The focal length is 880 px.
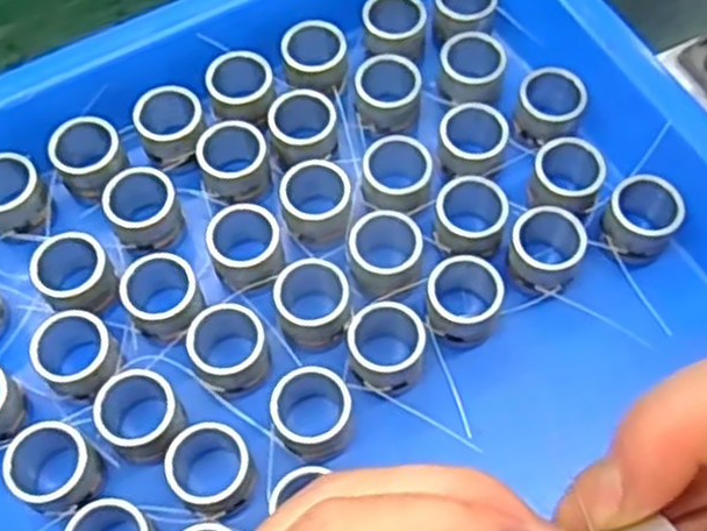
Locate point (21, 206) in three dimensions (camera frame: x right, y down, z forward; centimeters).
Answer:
(-11.8, -2.1, 31.6)

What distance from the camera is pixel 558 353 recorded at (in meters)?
0.31

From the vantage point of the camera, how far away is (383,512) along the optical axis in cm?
14.4

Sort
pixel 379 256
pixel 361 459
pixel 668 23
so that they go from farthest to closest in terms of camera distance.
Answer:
pixel 668 23, pixel 379 256, pixel 361 459

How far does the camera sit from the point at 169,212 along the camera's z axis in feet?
1.02

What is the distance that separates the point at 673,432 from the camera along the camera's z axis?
147mm

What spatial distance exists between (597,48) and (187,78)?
155 mm

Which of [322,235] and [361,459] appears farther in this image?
[322,235]

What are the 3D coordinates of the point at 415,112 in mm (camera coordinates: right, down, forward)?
(24, -59, 343)

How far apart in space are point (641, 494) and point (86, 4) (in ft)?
1.12

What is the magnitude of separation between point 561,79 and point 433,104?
0.165 feet

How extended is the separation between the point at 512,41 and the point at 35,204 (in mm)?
197

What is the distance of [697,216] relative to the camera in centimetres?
31.6

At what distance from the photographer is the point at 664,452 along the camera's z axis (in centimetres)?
14.7

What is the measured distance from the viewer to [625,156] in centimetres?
33.3

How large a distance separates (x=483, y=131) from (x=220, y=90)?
0.331ft

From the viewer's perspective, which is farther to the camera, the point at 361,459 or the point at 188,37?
the point at 188,37

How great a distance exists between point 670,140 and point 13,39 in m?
0.28

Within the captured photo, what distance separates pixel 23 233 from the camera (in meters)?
0.32

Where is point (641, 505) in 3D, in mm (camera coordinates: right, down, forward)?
(48, 40, 147)

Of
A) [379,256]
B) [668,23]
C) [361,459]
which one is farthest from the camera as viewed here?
[668,23]

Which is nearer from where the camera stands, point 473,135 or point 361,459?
point 361,459

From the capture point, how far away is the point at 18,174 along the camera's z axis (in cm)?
32.1
